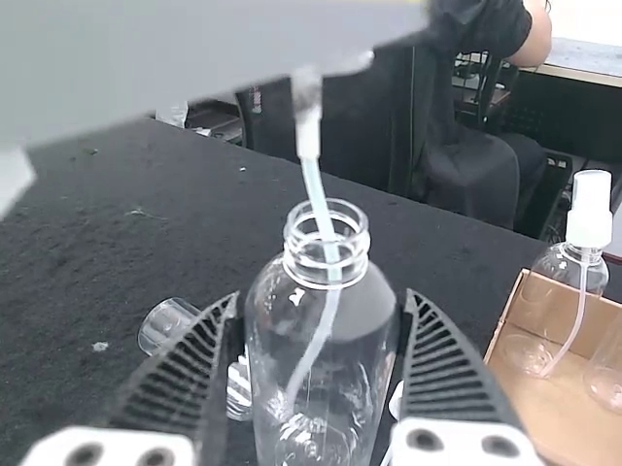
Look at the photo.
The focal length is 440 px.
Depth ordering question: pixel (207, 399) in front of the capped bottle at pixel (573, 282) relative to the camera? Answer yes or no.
Yes
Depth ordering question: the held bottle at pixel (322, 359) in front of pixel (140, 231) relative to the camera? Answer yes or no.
Yes
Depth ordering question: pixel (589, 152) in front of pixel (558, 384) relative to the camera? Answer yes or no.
No
